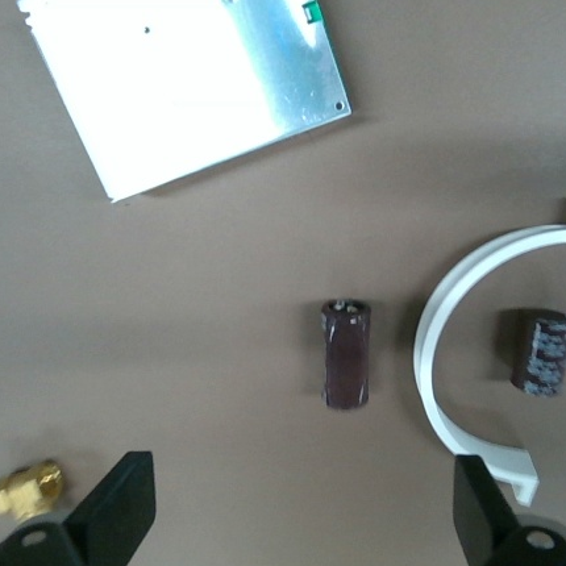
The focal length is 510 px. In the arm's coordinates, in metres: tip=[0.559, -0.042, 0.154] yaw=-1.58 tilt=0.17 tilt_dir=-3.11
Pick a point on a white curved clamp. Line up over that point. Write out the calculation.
White curved clamp: pixel (508, 463)
Spot straight below the gripper: (316, 322)
Error right in the picture ≈ 0.121 m
Error up in the picture ≈ -0.093 m
Picture right, in the arm's axes = (cos(yaw), sin(yaw)) = (cos(-1.58), sin(-1.58)) = (-0.009, -1.000)
Picture up, in the arm's axes = (-sin(yaw), cos(yaw)) = (1.000, -0.009)
Move = error right × picture right + error up × picture up = 0.121 × (-0.009, -1.000) + (-0.093) × (1.000, -0.009) = (-0.094, -0.120) m
Goal = tip + move = (0.559, -0.042) + (-0.094, -0.120) = (0.465, -0.162) m
Distance to move = √((-0.094)² + (-0.120)²) = 0.152 m
Already lined up (within 0.02 m)? 0.152 ≥ 0.02, so no
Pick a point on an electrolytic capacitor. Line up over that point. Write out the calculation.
Electrolytic capacitor: pixel (345, 316)
Spot straight below the gripper: (316, 322)
Error right in the picture ≈ 0.018 m
Error up in the picture ≈ 0.013 m
Picture right, in the arm's axes = (cos(yaw), sin(yaw)) = (cos(-1.58), sin(-1.58)) = (-0.009, -1.000)
Picture up, in the arm's axes = (-sin(yaw), cos(yaw)) = (1.000, -0.009)
Move = error right × picture right + error up × picture up = 0.018 × (-0.009, -1.000) + 0.013 × (1.000, -0.009) = (0.013, -0.018) m
Goal = tip + move = (0.559, -0.042) + (0.013, -0.018) = (0.572, -0.060) m
Distance to move = √(0.013² + (-0.018)²) = 0.022 m
Already lined up (within 0.02 m)? 0.022 ≥ 0.02, so no
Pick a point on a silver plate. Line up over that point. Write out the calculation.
Silver plate: pixel (187, 69)
Spot straight below the gripper: (316, 322)
Error right in the picture ≈ -0.055 m
Error up in the picture ≈ 0.142 m
Picture right, in the arm's axes = (cos(yaw), sin(yaw)) = (cos(-1.58), sin(-1.58)) = (-0.009, -1.000)
Picture up, in the arm's axes = (-sin(yaw), cos(yaw)) = (1.000, -0.009)
Move = error right × picture right + error up × picture up = -0.055 × (-0.009, -1.000) + 0.142 × (1.000, -0.009) = (0.142, 0.054) m
Goal = tip + move = (0.559, -0.042) + (0.142, 0.054) = (0.701, 0.012) m
Distance to move = √(0.142² + 0.054²) = 0.152 m
Already lined up (within 0.02 m)? 0.152 ≥ 0.02, so no
